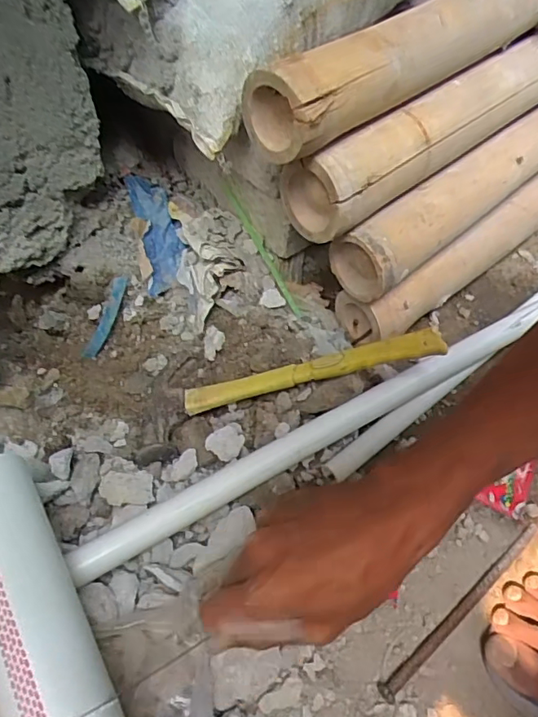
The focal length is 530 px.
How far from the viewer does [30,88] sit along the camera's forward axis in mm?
434

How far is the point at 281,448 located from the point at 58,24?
38.5 cm

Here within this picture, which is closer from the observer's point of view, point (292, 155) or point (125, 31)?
point (292, 155)

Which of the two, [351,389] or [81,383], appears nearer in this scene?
[351,389]

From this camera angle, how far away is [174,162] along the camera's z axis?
25.41 inches

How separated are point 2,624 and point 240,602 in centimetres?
13.8

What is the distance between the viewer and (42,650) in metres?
0.30

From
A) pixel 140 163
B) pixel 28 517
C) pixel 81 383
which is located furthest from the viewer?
pixel 140 163

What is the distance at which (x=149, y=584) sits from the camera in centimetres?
41.0

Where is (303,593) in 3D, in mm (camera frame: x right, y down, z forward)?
(18, 125, 280)

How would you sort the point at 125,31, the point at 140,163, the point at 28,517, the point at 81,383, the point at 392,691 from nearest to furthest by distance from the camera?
the point at 28,517
the point at 392,691
the point at 125,31
the point at 81,383
the point at 140,163

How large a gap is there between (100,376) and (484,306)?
44.1 cm

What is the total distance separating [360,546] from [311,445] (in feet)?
0.53

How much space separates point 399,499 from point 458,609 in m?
0.19

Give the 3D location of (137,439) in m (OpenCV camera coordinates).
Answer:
(-0.119, 0.073, 0.479)

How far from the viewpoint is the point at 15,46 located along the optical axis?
409mm

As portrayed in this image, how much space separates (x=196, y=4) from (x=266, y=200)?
0.18 m

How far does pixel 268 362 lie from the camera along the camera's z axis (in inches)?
19.77

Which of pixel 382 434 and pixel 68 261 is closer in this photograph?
pixel 382 434

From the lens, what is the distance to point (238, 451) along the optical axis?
46.1 cm

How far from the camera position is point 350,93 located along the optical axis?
0.39 metres

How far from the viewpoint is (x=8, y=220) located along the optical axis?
49.7 cm

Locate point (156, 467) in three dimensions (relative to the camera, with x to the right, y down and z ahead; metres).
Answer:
(-0.096, 0.093, 0.451)
